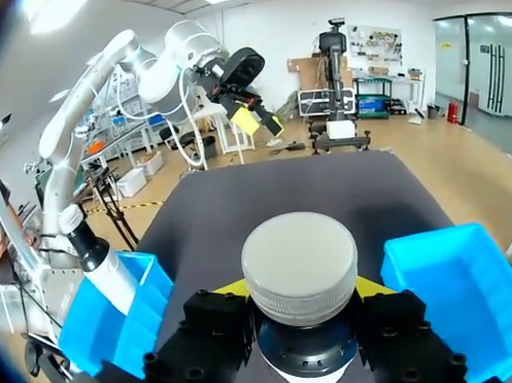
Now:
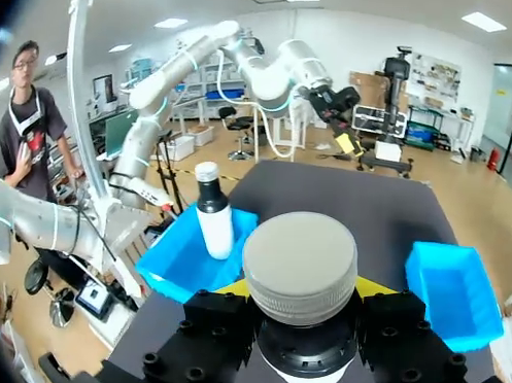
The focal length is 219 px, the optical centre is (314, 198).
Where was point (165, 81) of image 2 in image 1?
[66, 118]
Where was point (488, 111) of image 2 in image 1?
[437, 67]
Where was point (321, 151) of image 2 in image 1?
[273, 147]
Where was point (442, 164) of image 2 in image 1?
[401, 128]
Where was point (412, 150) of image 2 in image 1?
[367, 122]
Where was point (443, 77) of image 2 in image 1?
[383, 43]
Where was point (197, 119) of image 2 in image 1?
[144, 148]
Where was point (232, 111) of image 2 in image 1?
[172, 130]
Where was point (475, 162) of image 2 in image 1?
[434, 119]
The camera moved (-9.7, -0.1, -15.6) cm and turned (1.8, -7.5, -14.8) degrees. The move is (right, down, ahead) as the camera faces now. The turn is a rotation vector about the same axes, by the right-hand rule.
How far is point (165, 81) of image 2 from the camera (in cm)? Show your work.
Same point in image 1: (66, 118)
Lens distortion: too large to triangulate
Depth ≈ 50.5 cm
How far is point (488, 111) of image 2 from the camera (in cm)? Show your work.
Same point in image 1: (437, 67)
Lens distortion: too large to triangulate
Depth ≈ 350.6 cm
